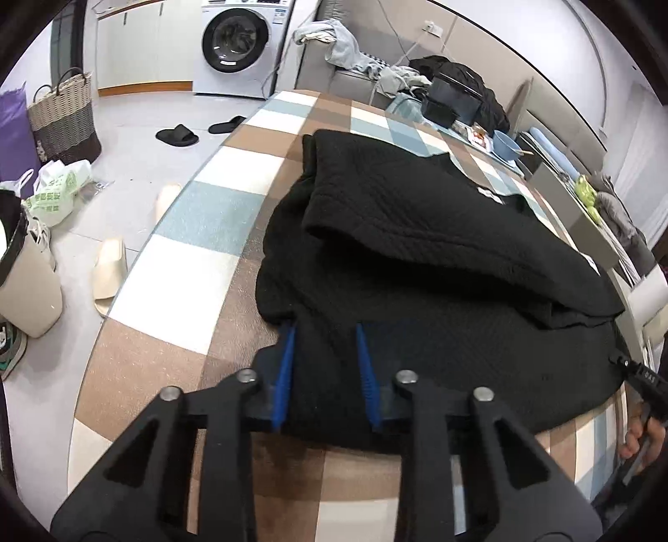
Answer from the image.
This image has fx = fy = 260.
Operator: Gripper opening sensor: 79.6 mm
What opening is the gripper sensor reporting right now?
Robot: The gripper sensor reports an opening of 79.6 mm.
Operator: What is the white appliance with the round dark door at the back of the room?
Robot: A front-loading washing machine
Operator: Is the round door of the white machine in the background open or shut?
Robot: Shut
Operator: How far away from the viewer does the checkered tablecloth located at (201,267) sit? A rough figure will do.
Robot: 15 cm
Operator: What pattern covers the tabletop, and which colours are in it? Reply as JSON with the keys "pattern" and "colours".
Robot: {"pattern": "checkered", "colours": ["brown", "white", "blue"]}
